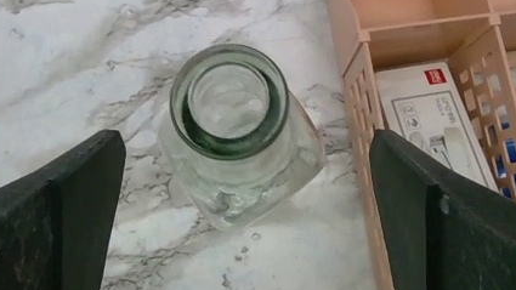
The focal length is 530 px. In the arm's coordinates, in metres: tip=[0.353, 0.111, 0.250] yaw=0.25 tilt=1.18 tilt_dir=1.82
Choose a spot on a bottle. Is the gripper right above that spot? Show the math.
Bottle: at (237, 135)
Spot straight below the gripper: (249, 141)
Gap right in the picture ≈ -0.002 m
Gap up in the picture ≈ -0.003 m
Picture right, in the arm's axes = (cos(yaw), sin(yaw)) = (cos(0.25), sin(0.25)) = (0.969, 0.247)
Picture up, in the arm's axes = (-sin(yaw), cos(yaw)) = (-0.247, 0.969)
Move = gap right × picture right + gap up × picture up = -0.002 × (0.969, 0.247) + (-0.003) × (-0.247, 0.969) = (-0.001, -0.003) m
Target = tip + move = (0.353, 0.111) + (-0.001, -0.003) = (0.352, 0.108) m
Length of the move = √((-0.001)² + (-0.003)²) = 0.003 m
Lined up (within 0.02 m)? 0.003 < 0.02, so yes
